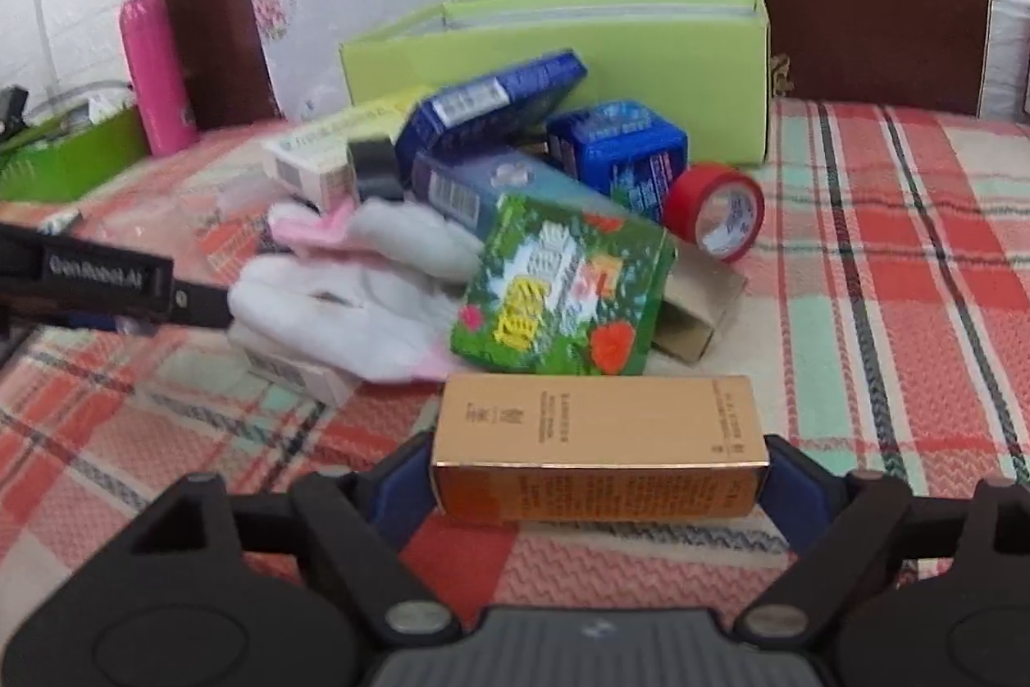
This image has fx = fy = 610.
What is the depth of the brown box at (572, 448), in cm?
12.7
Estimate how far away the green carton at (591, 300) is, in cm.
20.8
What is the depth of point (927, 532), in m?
0.08
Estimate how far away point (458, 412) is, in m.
0.13
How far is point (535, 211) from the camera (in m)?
0.21
